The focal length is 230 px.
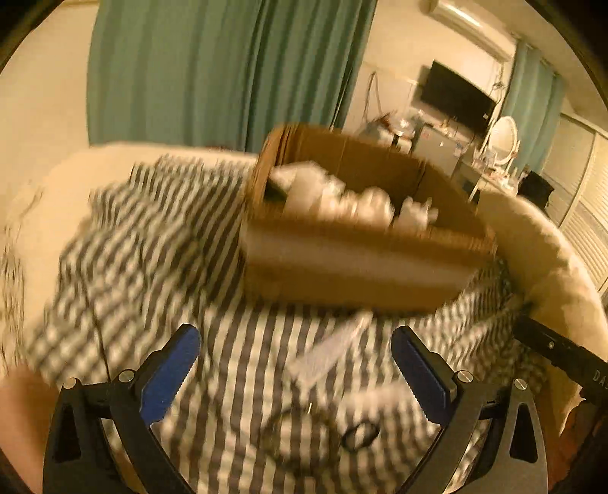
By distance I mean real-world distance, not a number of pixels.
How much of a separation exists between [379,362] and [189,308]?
0.214 metres

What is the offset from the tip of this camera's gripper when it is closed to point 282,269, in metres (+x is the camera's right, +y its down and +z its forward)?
(-0.012, -0.026, 0.083)

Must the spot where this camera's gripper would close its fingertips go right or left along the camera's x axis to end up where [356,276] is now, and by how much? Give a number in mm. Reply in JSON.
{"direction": "right", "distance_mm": 59}

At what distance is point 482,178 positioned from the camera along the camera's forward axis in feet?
4.371

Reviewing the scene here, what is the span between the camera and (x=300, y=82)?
158.7cm

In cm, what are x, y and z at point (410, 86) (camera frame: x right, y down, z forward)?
(96.2, -144.6, 137.4)

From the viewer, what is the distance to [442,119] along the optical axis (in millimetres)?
1448

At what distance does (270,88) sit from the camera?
5.472 ft

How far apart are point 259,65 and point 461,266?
2164mm

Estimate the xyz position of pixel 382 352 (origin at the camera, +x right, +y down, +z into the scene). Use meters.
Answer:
(0.101, 0.108, 0.243)

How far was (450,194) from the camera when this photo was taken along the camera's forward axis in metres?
0.296

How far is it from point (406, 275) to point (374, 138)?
1.667 metres

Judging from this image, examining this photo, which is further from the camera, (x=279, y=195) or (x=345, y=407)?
(x=279, y=195)

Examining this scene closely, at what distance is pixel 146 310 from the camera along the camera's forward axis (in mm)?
193

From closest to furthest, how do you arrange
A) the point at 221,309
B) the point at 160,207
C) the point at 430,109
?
the point at 221,309
the point at 160,207
the point at 430,109

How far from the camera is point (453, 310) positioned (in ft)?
1.010

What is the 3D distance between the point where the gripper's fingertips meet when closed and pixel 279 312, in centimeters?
12.7

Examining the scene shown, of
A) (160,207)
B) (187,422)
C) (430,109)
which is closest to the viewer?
(187,422)

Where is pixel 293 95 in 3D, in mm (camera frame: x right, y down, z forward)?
(-16, -1432, 1673)

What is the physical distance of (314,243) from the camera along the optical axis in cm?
19.0

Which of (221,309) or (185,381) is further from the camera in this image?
(221,309)

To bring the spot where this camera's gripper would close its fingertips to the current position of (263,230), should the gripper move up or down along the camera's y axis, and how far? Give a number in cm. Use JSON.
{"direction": "up", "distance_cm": 5.8}

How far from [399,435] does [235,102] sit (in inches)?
85.79

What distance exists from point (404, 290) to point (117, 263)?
0.322m

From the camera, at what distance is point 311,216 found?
0.173 metres

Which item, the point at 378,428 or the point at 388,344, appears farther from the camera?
the point at 388,344

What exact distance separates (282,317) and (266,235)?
10.7 cm
